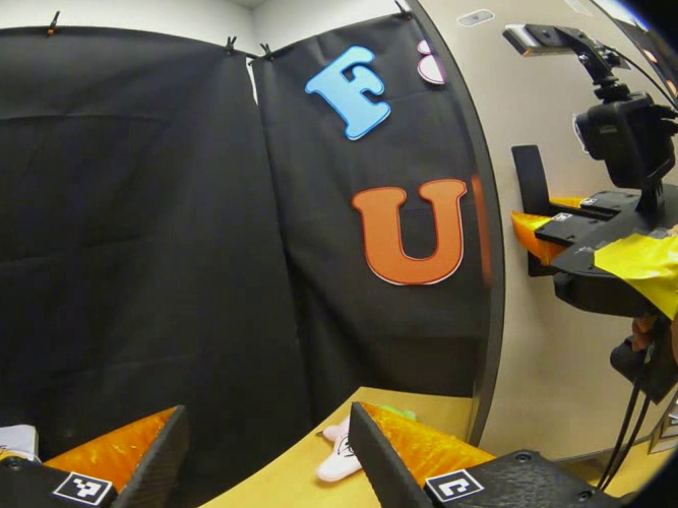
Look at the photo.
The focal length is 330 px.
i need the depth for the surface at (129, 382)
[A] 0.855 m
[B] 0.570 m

[B]

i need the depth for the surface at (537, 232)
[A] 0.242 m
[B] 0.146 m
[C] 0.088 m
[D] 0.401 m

[A]

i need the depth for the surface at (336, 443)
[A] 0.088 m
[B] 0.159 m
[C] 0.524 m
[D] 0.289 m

[C]

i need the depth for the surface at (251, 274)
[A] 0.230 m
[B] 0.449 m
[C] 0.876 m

[C]

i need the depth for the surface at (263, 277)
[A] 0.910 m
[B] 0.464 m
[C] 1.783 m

[A]

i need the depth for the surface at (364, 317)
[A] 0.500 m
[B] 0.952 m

[B]

